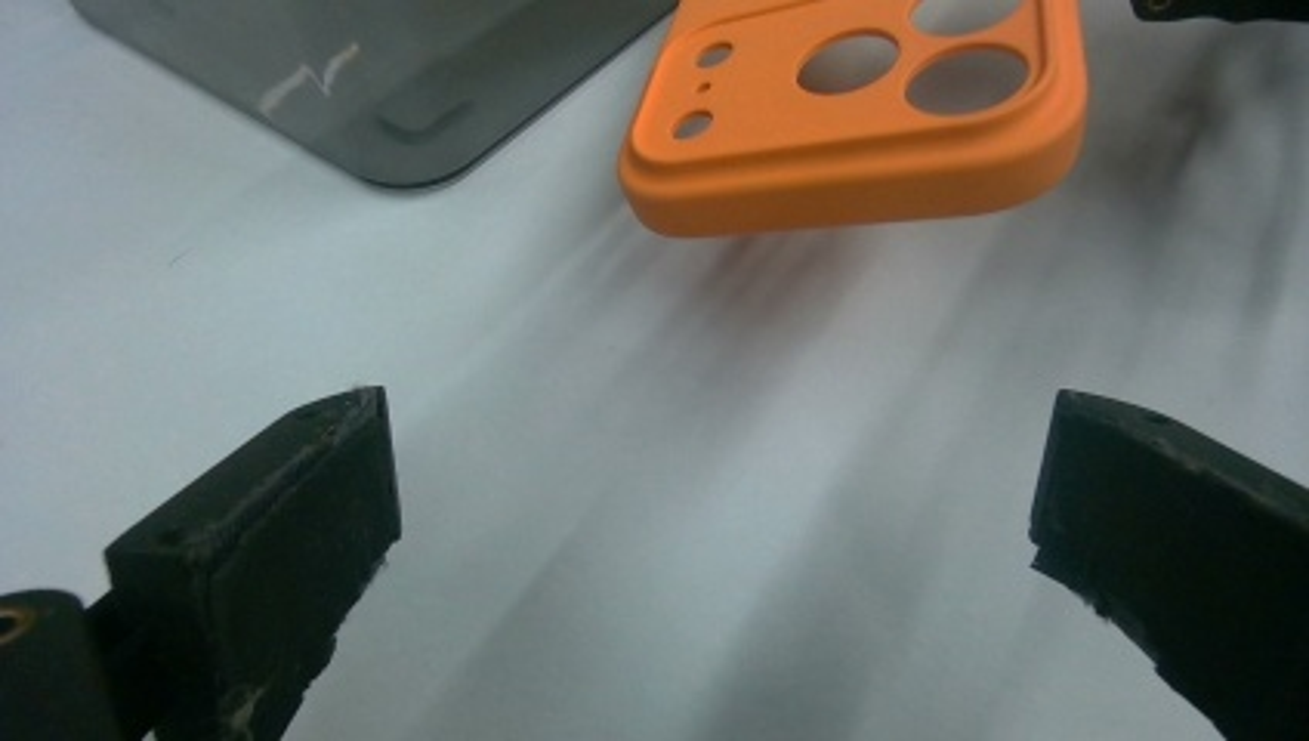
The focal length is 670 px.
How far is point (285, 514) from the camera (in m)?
0.066
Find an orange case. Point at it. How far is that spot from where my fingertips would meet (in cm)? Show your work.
Where the fingertips would meet: pixel (712, 415), depth ≈ 11.4 cm
Orange case: pixel (757, 155), depth ≈ 10.4 cm
Ahead = object depth - fingertip depth = 10.4 - 11.4 = -1.0 cm
Right of the fingertips ≈ 0.6 cm
Down from the fingertips ≈ -4.1 cm
Total distance = sqrt(ahead^2 + right^2 + down^2) = sqrt((-1.0)^2 + 0.6^2 + (-4.1)^2) = 4.3 cm
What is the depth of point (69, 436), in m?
0.140
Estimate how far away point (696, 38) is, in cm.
13.0
